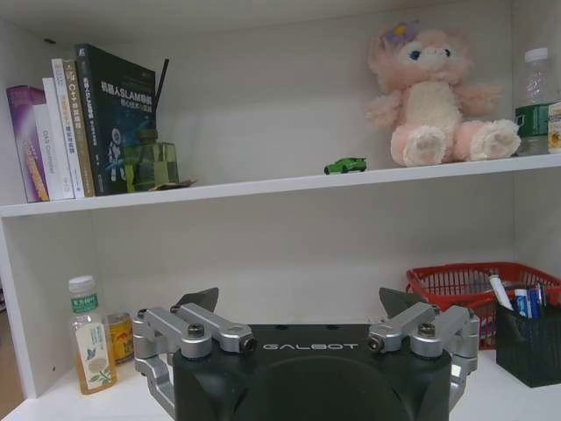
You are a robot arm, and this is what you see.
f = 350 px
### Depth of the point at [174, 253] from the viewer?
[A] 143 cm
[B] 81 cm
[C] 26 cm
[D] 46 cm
B

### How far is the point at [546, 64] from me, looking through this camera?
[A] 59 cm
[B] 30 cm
A

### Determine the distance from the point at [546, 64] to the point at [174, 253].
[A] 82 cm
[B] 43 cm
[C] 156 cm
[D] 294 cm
A

